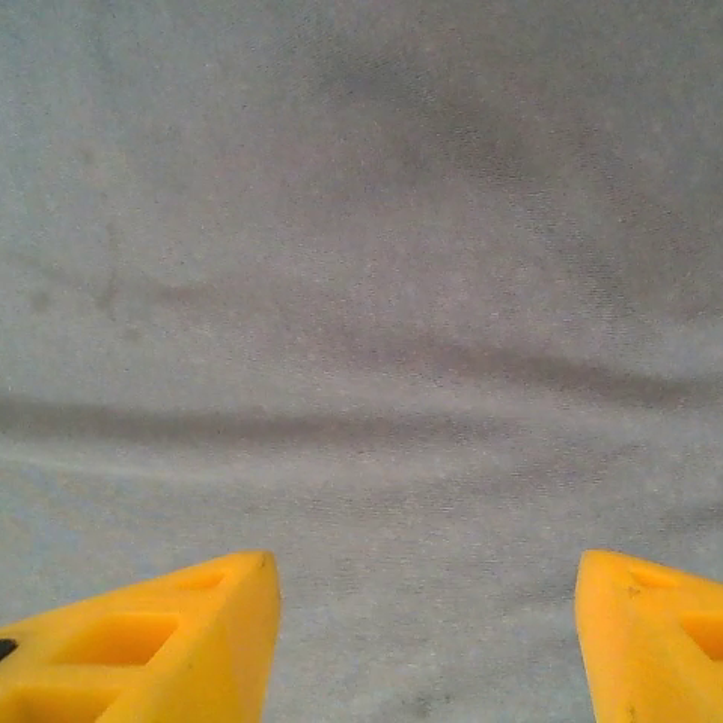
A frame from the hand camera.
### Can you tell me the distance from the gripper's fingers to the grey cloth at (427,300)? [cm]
8.0 cm

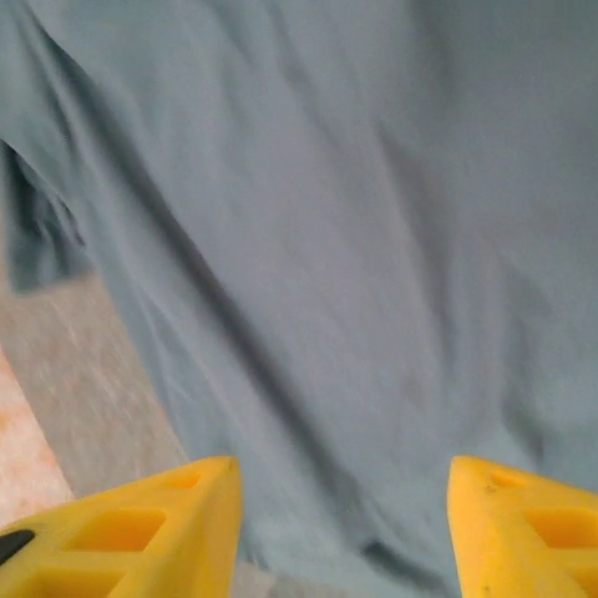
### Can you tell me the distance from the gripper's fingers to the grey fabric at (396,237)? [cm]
13.2 cm

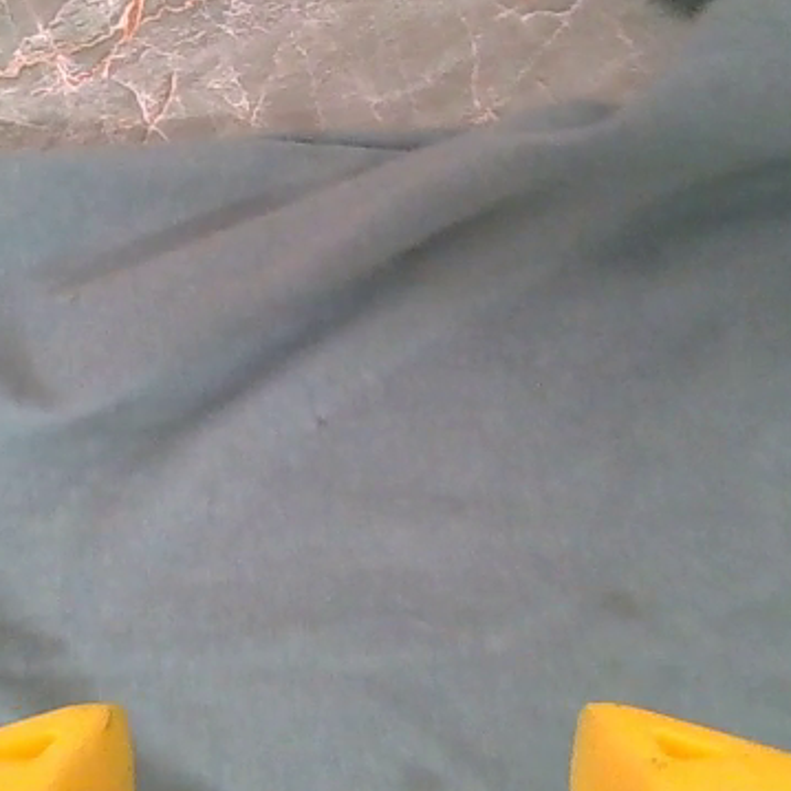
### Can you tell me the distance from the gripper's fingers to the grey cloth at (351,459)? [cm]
7.9 cm

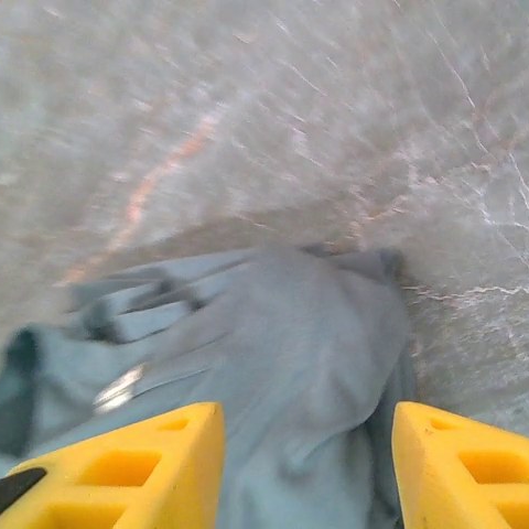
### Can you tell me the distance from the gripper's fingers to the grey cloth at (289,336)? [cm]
7.2 cm

